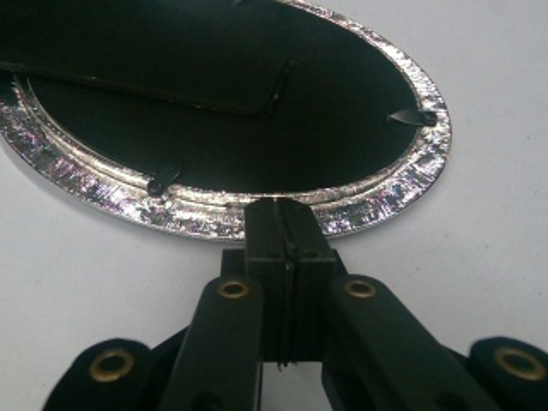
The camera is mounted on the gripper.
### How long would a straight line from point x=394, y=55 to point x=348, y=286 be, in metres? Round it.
Looks like 0.12 metres.

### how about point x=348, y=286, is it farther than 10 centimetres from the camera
no

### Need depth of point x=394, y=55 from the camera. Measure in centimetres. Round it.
It's about 15 centimetres away.

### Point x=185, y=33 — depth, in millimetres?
Close to 148 millimetres.

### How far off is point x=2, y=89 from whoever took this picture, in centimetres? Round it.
Somewhere near 12 centimetres.

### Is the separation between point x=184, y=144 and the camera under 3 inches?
no

